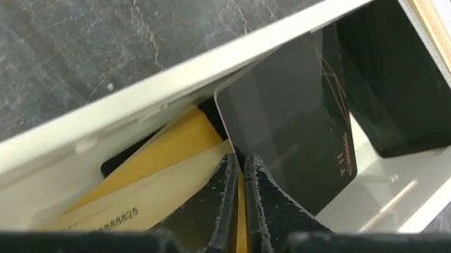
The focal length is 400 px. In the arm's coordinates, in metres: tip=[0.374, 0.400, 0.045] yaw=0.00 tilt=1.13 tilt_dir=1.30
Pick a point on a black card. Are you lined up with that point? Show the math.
Black card: at (283, 103)
Spot straight below the gripper: (200, 165)
Gap right in the picture ≈ 0.024 m
Gap up in the picture ≈ 0.025 m
Picture right, in the arm's axes = (cos(yaw), sin(yaw)) = (cos(0.00), sin(0.00)) = (1.000, 0.000)
Picture up, in the arm's axes = (-sin(yaw), cos(yaw)) = (0.000, 1.000)
Move = gap right * picture right + gap up * picture up = 0.024 * (1.000, 0.000) + 0.025 * (0.000, 1.000) = (0.024, 0.025) m
New position = tip + move = (0.374, 0.400) + (0.024, 0.025) = (0.398, 0.425) m
Distance to move = sqrt(0.024^2 + 0.025^2) = 0.035 m
Lined up (within 0.02 m)? 0.035 >= 0.02, so no
